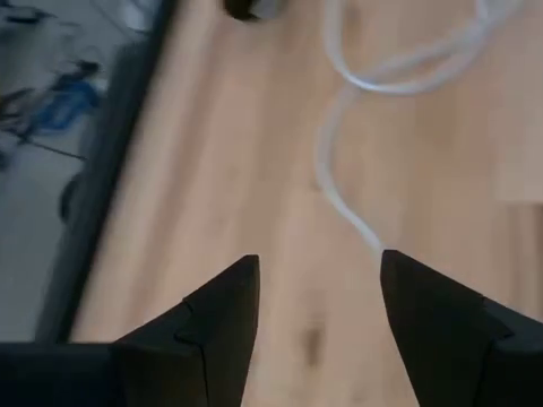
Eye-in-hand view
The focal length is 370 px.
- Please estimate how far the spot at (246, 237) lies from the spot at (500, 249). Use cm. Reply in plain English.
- They're about 17.7 cm apart.
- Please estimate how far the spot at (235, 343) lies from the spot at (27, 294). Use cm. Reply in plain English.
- They're about 176.5 cm apart.
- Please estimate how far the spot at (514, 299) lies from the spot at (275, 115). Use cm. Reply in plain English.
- They're about 22.2 cm apart.
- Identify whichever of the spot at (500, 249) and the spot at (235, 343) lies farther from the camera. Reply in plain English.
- The spot at (500, 249) is the more distant one.
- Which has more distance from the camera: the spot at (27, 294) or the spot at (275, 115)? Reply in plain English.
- The more distant is the spot at (27, 294).
